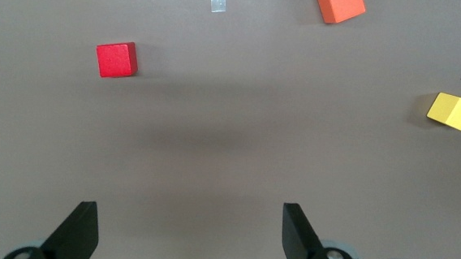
Judging by the image, how wide do you think the red block seen at (117, 58) is?
My estimate is 5.7 centimetres.

